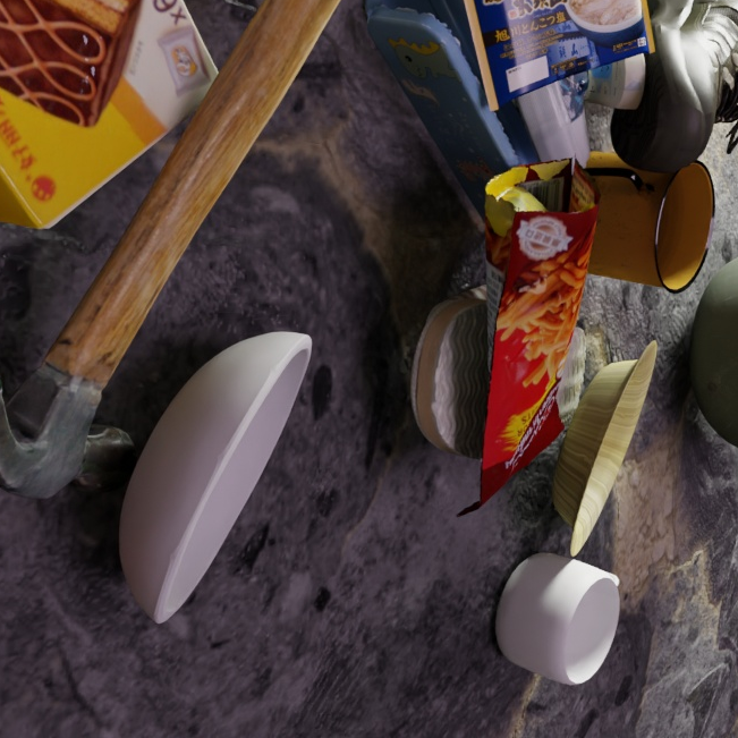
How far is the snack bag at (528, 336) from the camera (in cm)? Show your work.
Opposite edges: (519, 166), (492, 496)
Physical span parallel to the image plane ≈ 20.6 cm
Apparent span = √((519 − 492)² + (496 − 166)²) = 331 px
Focal length ≈ 1040 px
Distance from the camera = focal length × physical span / apparent span = 1040 × 20.6 / 331 = 64.7 cm
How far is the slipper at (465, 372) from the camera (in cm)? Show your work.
Opposite edges: (411, 368), (585, 368)
Physical span parallel to the image plane ≈ 12.2 cm
Apparent span = 585 − 411 = 174 px
Distance from the camera = focal length × physical span / apparent span = 1040 × 12.2 / 174 = 72.9 cm
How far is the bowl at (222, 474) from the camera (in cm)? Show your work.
Opposite edges: (307, 334), (147, 615)
Physical span parallel to the image plane ≈ 15.5 cm
Apparent span = √((307 − 147)² + (615 − 334)²) = 323 px
Distance from the camera = focal length × physical span / apparent span = 1040 × 15.5 / 323 = 49.9 cm
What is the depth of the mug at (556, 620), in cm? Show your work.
Opposite edges: (576, 559), (537, 675)
Physical span parallel to the image plane ≈ 10.0 cm
Apparent span = √((576 − 537)² + (675 − 559)²) = 122 px
Distance from the camera = focal length × physical span / apparent span = 1040 × 10.0 / 122 = 85.2 cm
